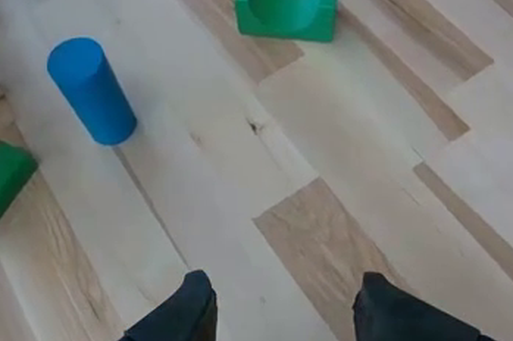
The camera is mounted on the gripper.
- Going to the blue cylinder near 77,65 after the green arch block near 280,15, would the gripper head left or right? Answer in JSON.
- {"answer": "left"}
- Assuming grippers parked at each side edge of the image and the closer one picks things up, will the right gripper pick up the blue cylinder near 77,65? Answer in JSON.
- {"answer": "no"}
